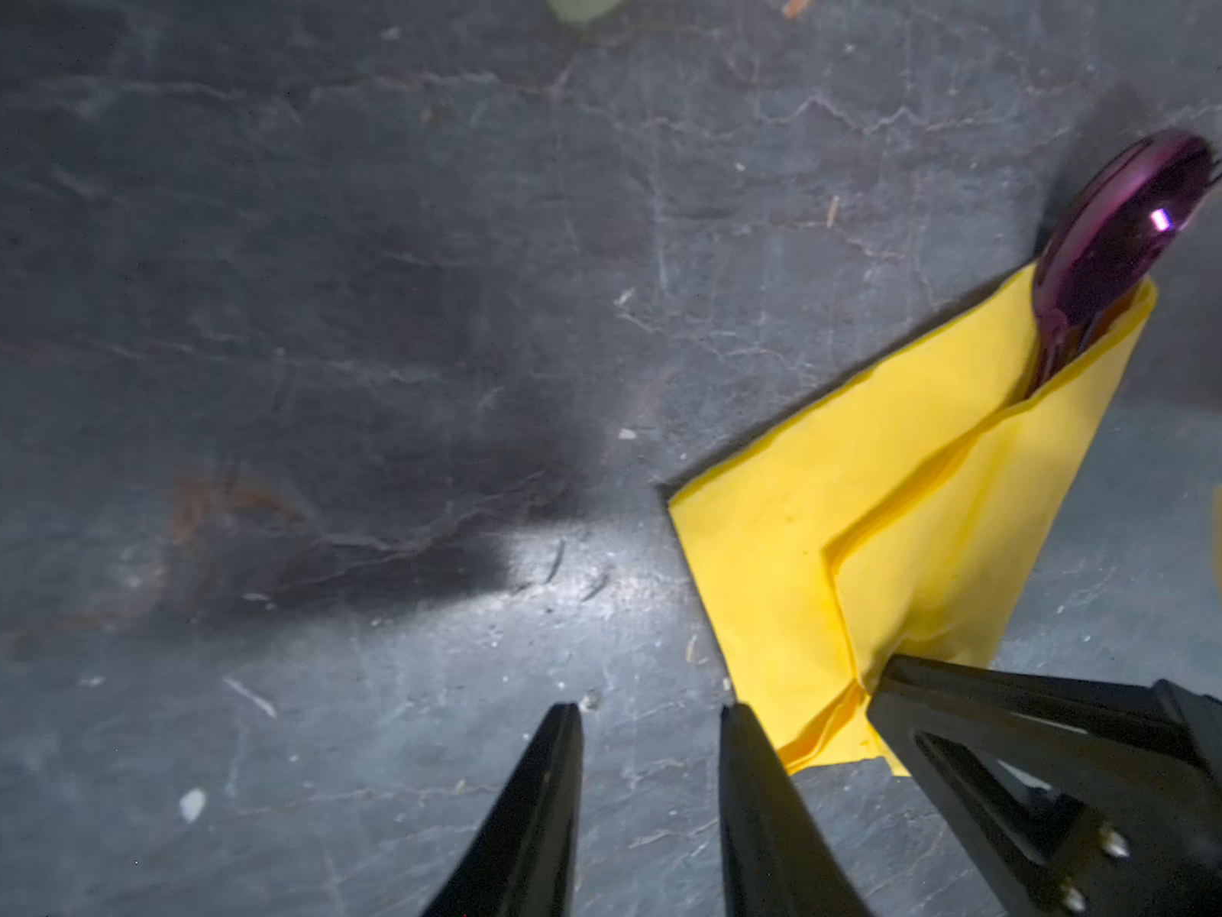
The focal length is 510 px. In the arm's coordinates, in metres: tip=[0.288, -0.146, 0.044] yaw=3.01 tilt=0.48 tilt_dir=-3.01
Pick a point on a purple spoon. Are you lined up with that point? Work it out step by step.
Purple spoon: pixel (1129, 215)
Spot straight below the gripper: (575, 619)
Gap right in the picture ≈ 0.160 m
Gap up in the picture ≈ 0.088 m
Picture right, in the arm's axes = (cos(yaw), sin(yaw)) = (cos(3.01), sin(3.01)) = (-0.991, 0.131)
Picture up, in the arm's axes = (-sin(yaw), cos(yaw)) = (-0.131, -0.991)
Move = gap right * picture right + gap up * picture up = 0.160 * (-0.991, 0.131) + 0.088 * (-0.131, -0.991) = (-0.170, -0.066) m
New position = tip + move = (0.288, -0.146) + (-0.170, -0.066) = (0.118, -0.212) m
Length of the move = sqrt((-0.170)^2 + (-0.066)^2) = 0.182 m
Lined up (within 0.02 m)? 0.182 >= 0.02, so no
